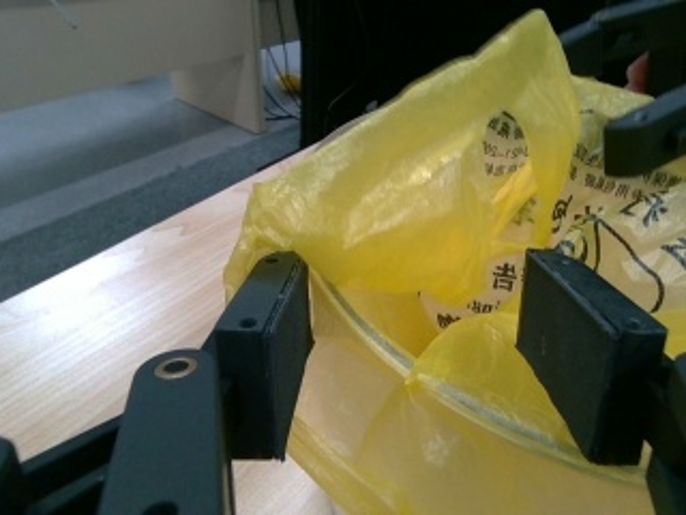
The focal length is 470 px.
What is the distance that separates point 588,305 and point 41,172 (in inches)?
75.40

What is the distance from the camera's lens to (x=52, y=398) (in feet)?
0.841

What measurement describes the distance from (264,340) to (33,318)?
0.288 meters

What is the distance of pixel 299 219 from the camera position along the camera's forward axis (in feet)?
0.392

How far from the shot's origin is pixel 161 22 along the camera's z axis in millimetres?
1447

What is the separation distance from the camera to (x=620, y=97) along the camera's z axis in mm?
175

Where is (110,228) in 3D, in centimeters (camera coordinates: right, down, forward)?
(-68.4, -8.5, 142.2)

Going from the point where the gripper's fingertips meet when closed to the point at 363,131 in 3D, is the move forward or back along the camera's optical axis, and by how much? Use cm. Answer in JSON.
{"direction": "forward", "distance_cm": 2.5}

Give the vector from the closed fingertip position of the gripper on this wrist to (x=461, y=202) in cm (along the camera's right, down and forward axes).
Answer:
(2.1, -2.5, 3.4)

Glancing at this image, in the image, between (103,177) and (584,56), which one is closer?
(584,56)

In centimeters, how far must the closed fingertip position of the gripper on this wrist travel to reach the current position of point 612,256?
9.1

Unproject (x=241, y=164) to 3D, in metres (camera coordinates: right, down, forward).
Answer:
(-0.371, -0.343, 1.745)

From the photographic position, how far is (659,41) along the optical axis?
0.632 ft

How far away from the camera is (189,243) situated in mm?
361

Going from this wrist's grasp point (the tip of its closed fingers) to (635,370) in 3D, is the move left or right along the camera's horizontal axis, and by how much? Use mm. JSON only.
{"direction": "right", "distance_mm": 26}

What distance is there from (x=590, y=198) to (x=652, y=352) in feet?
0.407

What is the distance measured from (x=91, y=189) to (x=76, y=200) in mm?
66

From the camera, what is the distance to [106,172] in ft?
5.460

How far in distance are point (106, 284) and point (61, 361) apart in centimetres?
6.4

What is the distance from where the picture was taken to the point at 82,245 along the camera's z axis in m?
1.354

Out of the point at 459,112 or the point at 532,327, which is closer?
the point at 532,327

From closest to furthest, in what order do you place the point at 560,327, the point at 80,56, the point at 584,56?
the point at 560,327 → the point at 584,56 → the point at 80,56

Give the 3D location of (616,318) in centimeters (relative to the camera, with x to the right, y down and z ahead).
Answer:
(4.2, 0.9, 6.9)

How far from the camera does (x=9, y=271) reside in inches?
49.65

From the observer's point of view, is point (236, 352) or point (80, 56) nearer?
point (236, 352)

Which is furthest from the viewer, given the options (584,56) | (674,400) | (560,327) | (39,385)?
(39,385)

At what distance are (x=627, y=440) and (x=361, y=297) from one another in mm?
107
